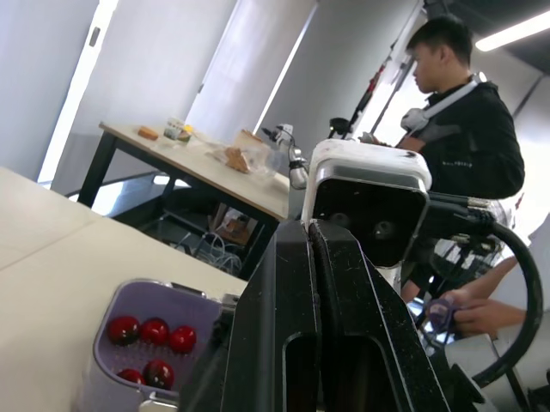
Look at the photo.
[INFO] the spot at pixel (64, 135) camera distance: 44.1 in
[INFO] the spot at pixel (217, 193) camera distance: 47.0 in
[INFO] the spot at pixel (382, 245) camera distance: 5.5 in
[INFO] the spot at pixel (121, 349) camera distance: 13.2 in
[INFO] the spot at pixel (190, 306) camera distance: 15.4 in
